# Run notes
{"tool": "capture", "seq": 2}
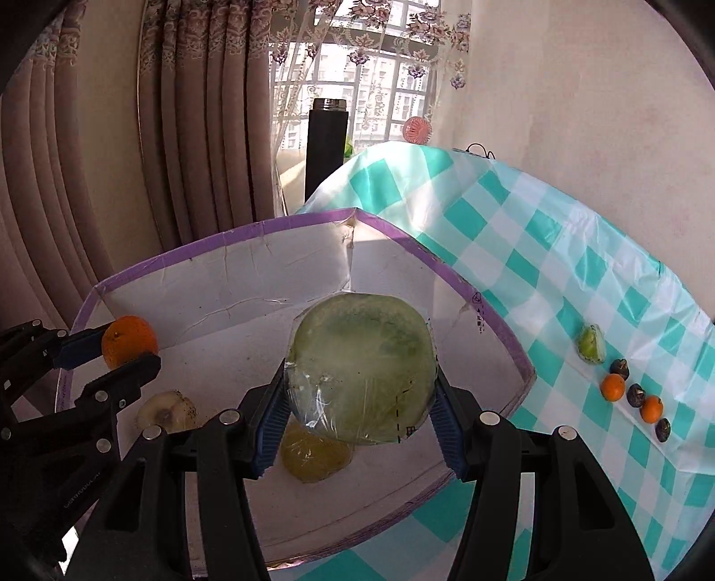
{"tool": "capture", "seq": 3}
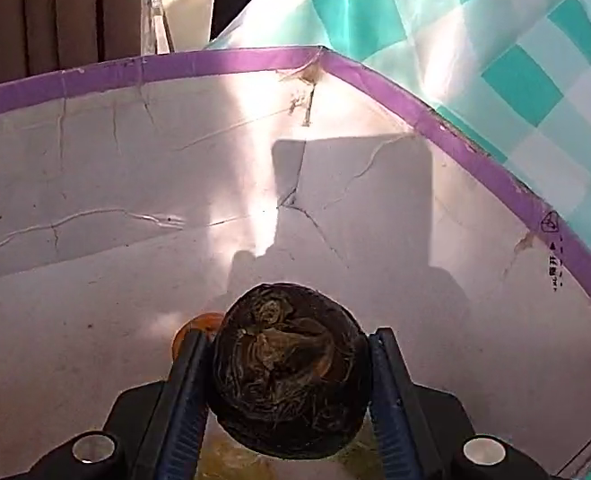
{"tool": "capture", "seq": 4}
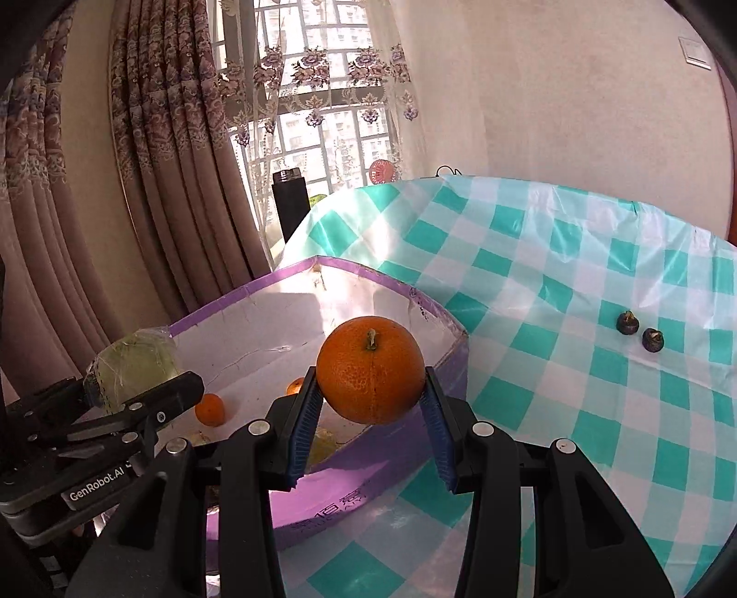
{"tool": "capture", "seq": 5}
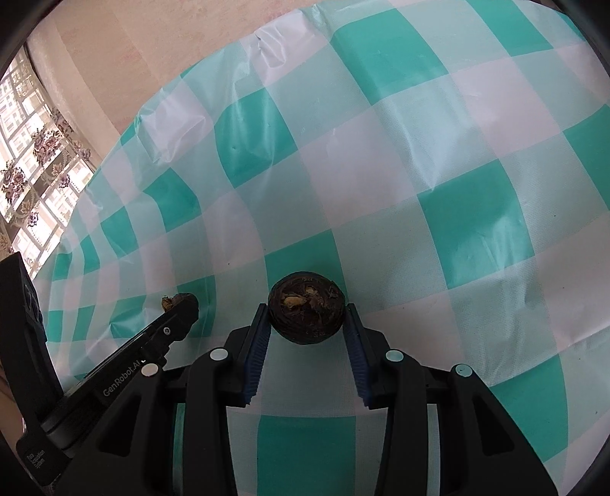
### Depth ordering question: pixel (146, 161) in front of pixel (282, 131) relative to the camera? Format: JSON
{"value": false}

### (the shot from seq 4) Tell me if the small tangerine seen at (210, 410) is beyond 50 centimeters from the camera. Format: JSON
{"value": false}

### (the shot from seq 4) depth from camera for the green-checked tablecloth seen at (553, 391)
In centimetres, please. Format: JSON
{"value_cm": 25.6}

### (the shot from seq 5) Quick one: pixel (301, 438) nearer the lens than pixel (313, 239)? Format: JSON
{"value": true}

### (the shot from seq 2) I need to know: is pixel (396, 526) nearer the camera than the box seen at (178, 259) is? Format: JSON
{"value": true}

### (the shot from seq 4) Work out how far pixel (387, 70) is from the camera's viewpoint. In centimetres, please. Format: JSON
{"value_cm": 85.7}

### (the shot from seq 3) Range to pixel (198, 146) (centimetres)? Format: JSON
{"value_cm": 31.0}

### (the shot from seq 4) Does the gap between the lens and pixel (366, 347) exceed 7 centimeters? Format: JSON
{"value": true}

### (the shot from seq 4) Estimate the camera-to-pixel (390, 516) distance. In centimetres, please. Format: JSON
{"value_cm": 18.8}

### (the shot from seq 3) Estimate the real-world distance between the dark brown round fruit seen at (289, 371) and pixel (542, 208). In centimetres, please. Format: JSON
{"value_cm": 15.4}

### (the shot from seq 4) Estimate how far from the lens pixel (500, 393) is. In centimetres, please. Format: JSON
{"value_cm": 27.5}

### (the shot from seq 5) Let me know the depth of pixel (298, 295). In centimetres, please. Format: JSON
{"value_cm": 11.3}

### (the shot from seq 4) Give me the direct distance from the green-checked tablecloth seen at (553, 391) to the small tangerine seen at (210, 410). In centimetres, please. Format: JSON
{"value_cm": 39.6}

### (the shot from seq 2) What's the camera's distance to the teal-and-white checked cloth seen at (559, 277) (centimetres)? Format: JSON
{"value_cm": 36.6}

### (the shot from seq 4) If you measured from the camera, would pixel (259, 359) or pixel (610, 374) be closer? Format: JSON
{"value": "pixel (610, 374)"}

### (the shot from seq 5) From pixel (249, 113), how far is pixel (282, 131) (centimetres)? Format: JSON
{"value_cm": 2.9}

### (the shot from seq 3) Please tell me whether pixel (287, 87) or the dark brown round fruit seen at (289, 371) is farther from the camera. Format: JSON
{"value": "pixel (287, 87)"}

